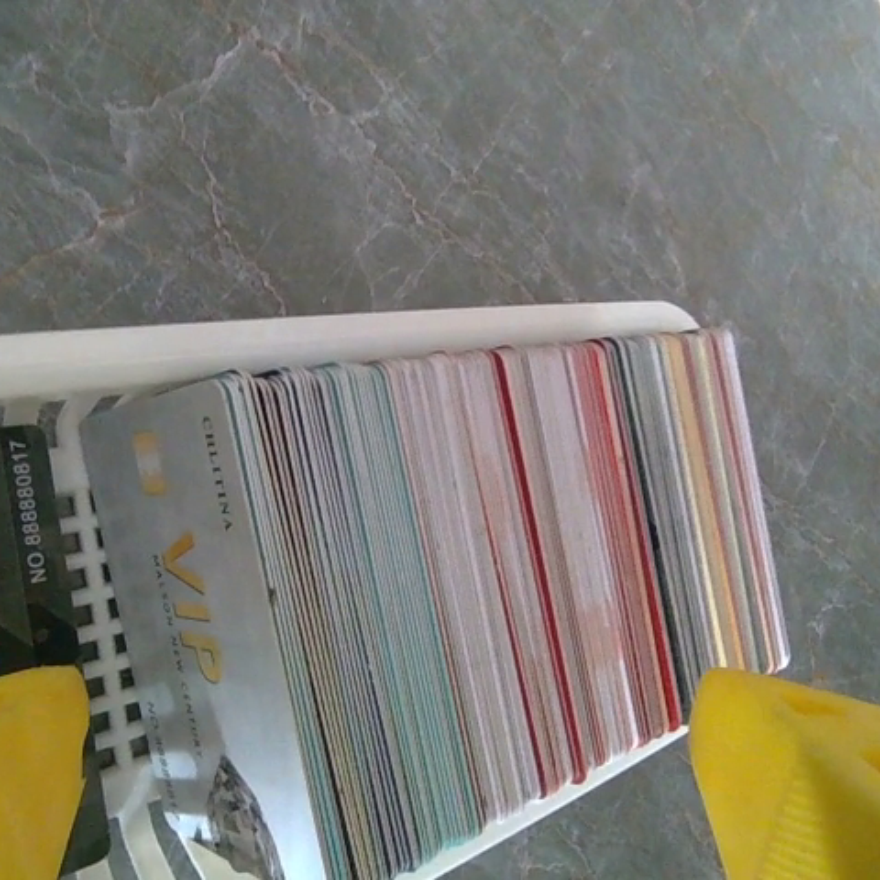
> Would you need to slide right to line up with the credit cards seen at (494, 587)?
Yes.
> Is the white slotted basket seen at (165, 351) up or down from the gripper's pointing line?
Up.
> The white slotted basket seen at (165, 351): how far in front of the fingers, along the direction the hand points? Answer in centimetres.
4.2 centimetres.
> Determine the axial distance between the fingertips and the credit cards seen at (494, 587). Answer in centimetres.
3.5 centimetres.
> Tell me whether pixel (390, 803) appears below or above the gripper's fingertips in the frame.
Below.
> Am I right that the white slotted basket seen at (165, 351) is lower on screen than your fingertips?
No.
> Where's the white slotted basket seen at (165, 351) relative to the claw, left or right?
Left.
